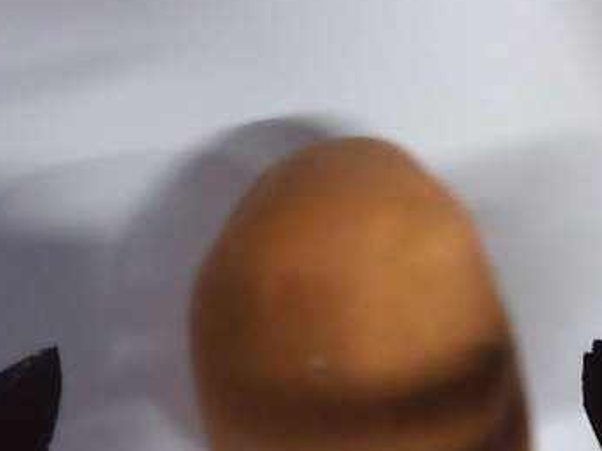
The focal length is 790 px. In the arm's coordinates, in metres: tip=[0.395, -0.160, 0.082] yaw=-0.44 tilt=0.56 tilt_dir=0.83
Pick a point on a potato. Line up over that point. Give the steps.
Potato: at (357, 383)
Where the gripper would land: (325, 371)
Offset right in the image: about 0.004 m
Offset up in the image: about -0.002 m
Image right, in the arm's axes = (cos(yaw), sin(yaw)) = (cos(-0.44), sin(-0.44)) = (0.905, -0.426)
Image up, in the arm's axes = (-sin(yaw), cos(yaw)) = (0.426, 0.905)
Move = offset right * image right + offset up * image up = 0.004 * (0.905, -0.426) + (-0.002) * (0.426, 0.905) = (0.003, -0.004) m
New position = tip + move = (0.395, -0.160) + (0.003, -0.004) = (0.398, -0.164) m
Distance to move = sqrt(0.003^2 + (-0.004)^2) = 0.005 m
Lined up before moving (within 0.02 m)? 0.005 < 0.02, so yes
